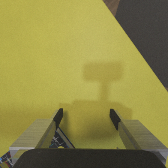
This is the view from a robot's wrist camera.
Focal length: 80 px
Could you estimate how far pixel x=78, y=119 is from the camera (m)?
0.13

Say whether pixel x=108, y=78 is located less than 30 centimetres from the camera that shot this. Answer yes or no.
Yes

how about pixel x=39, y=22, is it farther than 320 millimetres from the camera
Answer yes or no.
No

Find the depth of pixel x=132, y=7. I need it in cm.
36

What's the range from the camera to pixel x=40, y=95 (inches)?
6

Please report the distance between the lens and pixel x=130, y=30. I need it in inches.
18

